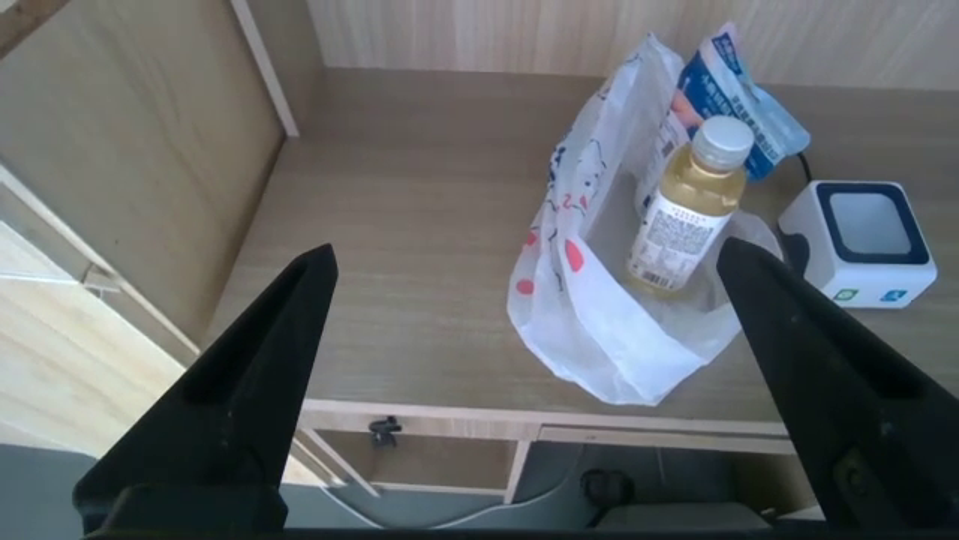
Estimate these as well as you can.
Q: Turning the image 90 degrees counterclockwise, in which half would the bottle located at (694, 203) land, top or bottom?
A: top
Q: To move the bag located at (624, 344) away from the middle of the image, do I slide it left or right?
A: right
